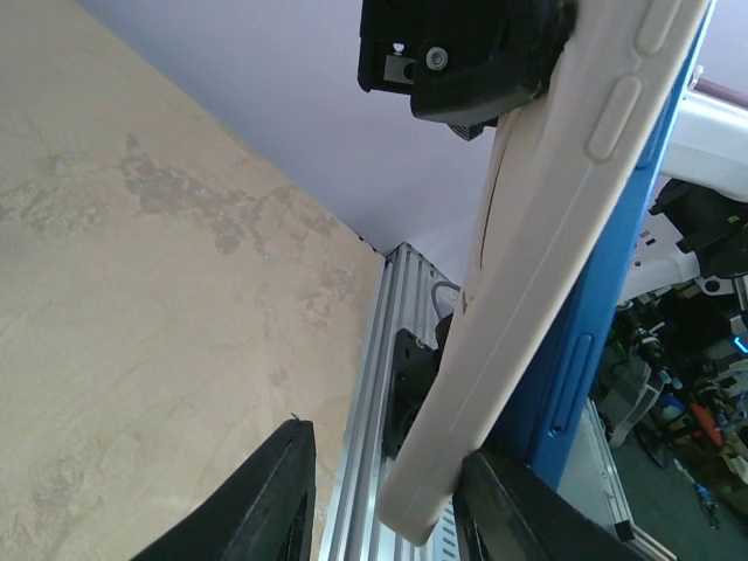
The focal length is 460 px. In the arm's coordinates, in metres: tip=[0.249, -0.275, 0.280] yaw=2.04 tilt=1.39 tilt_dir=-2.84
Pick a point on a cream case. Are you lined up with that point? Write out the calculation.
Cream case: at (526, 292)
Spot straight below the gripper: (381, 443)
Gap right in the picture ≈ -0.007 m, after correcting for the viewing angle (in raw pixels, the point is right of the landing spot)
Gap up in the picture ≈ 0.004 m
Picture right, in the arm's axes = (cos(yaw), sin(yaw)) = (cos(2.04), sin(2.04)) = (-0.452, 0.892)
Picture up, in the arm's axes = (-sin(yaw), cos(yaw)) = (-0.892, -0.452)
Move = gap right × picture right + gap up × picture up = -0.007 × (-0.452, 0.892) + 0.004 × (-0.892, -0.452) = (0.000, -0.008) m
New position = tip + move = (0.249, -0.275) + (0.000, -0.008) = (0.249, -0.283) m
Distance to move = √(0.000² + (-0.008)²) = 0.008 m
Lined up (within 0.02 m)? 0.008 < 0.02, so yes
